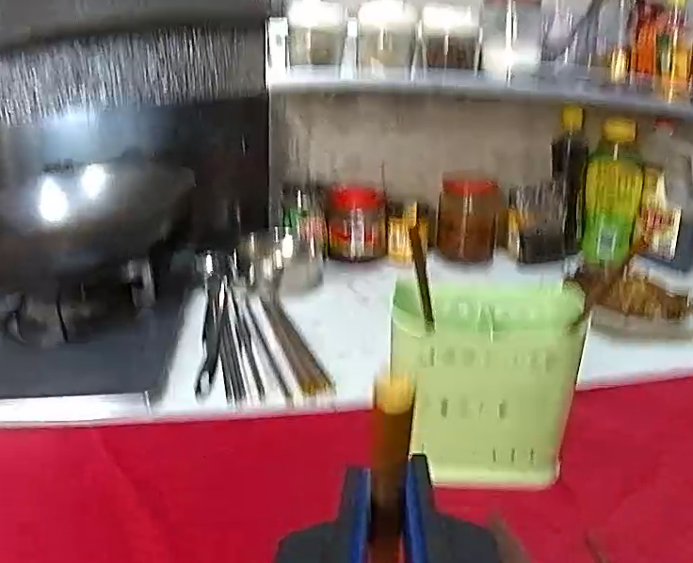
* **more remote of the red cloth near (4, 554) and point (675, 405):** point (675, 405)
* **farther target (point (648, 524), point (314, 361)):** point (314, 361)
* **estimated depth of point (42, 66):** 762 mm
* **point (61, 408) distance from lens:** 503 mm
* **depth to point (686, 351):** 620 mm
